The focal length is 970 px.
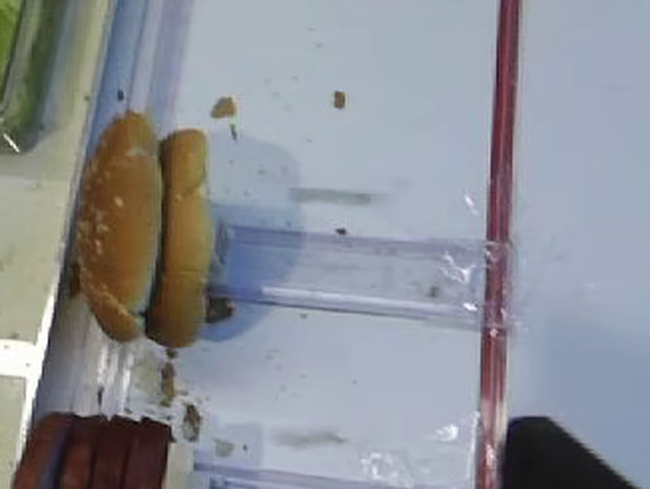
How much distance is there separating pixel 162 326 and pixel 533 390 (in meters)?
0.160

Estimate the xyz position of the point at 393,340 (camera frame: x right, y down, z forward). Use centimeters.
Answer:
(3.0, 4.2, 43.2)

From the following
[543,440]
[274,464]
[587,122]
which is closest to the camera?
[543,440]

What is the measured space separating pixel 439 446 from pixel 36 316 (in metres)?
0.191

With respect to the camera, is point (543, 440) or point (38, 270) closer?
point (543, 440)

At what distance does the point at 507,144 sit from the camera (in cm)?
45.8

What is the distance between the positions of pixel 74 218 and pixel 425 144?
169 millimetres

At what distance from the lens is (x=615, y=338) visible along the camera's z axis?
1.400 ft

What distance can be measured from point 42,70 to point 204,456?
20.3 centimetres

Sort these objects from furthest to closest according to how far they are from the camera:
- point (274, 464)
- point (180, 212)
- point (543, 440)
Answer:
point (274, 464) → point (180, 212) → point (543, 440)

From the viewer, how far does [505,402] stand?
1.381ft

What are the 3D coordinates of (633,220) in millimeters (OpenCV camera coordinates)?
(135, -11, 443)

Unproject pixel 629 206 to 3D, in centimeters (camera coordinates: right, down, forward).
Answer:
(13.4, -1.7, 44.5)

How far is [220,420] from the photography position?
1.398 ft

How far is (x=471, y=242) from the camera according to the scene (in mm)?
444

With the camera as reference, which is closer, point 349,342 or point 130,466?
point 130,466

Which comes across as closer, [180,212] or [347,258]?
[180,212]

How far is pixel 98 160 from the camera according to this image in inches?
14.67

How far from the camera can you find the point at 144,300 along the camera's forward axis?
0.358 metres

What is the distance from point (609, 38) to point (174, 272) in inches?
9.64

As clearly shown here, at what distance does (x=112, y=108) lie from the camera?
1.569 feet

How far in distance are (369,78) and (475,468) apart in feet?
0.616

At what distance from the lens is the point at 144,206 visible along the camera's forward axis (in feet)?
1.158
